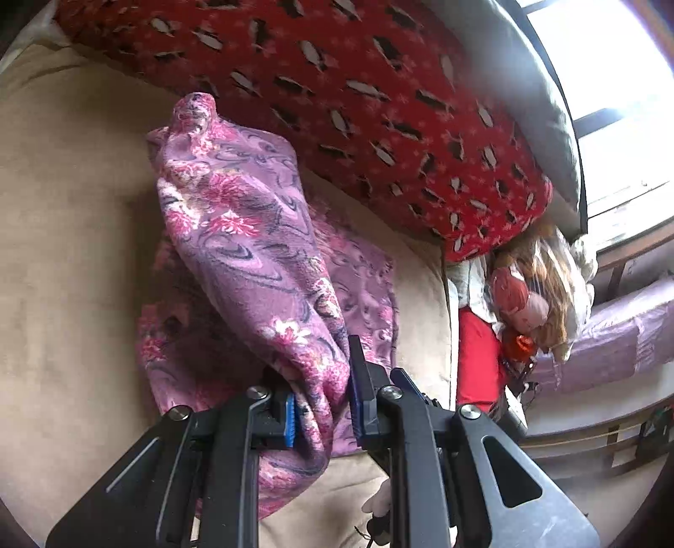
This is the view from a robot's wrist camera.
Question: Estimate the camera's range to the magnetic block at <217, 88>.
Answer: I can't find the magnetic block in this picture.

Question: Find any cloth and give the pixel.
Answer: <253, 253>

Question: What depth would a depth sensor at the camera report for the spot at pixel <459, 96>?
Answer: 23.4cm.

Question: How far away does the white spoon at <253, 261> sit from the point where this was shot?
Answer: I don't see the white spoon anywhere in the frame.

